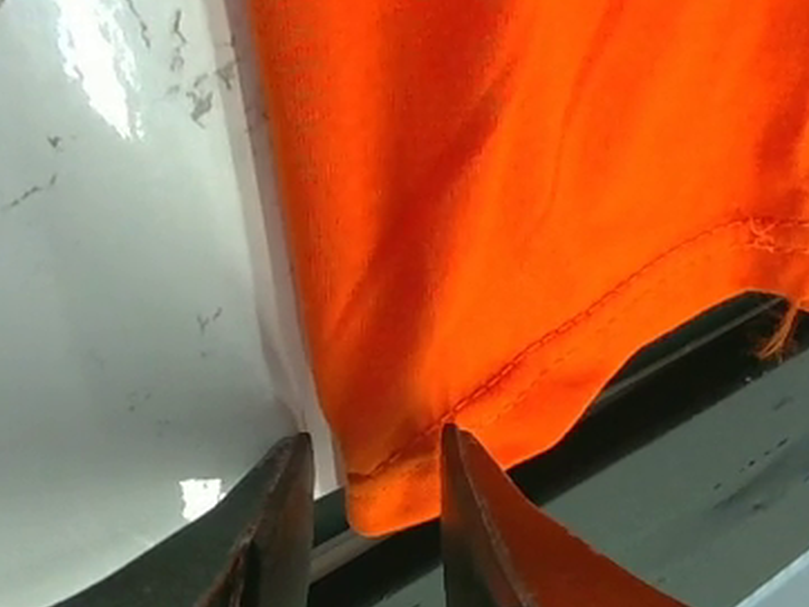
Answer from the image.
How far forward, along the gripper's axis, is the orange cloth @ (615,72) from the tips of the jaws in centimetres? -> 4.6 centimetres.
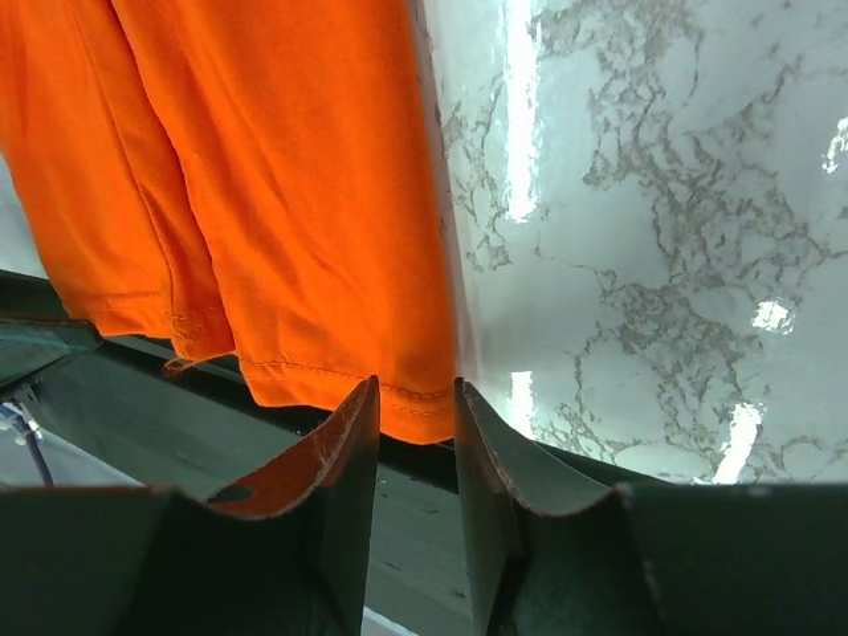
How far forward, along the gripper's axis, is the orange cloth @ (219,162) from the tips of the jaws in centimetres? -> 5.9 centimetres.
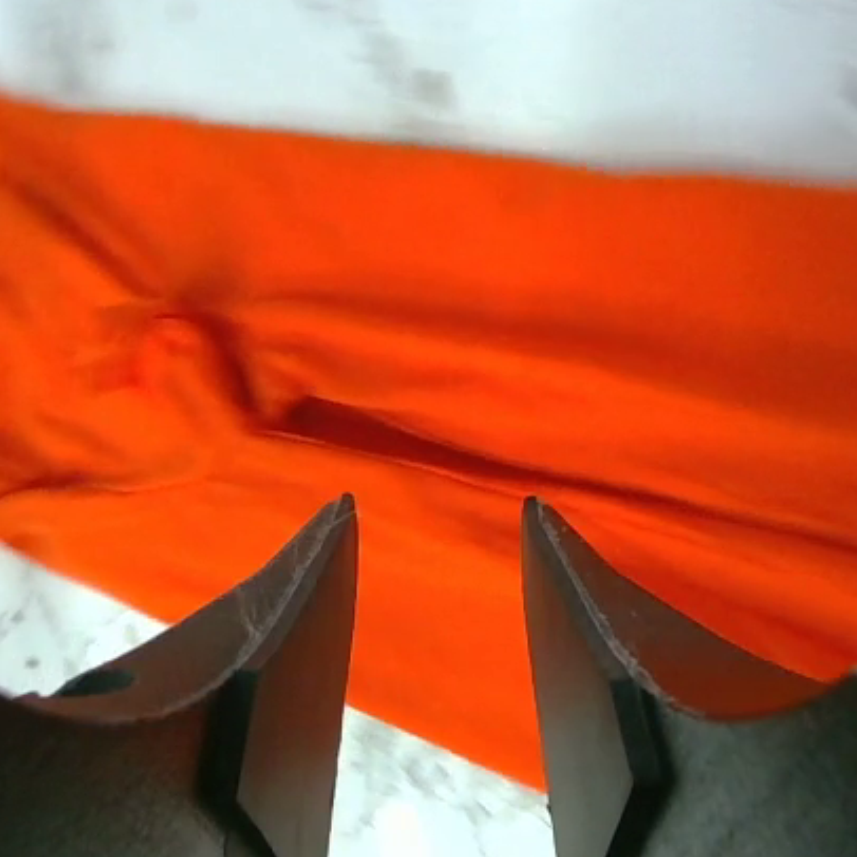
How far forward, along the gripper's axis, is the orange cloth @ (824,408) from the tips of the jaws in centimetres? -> 5.9 centimetres.
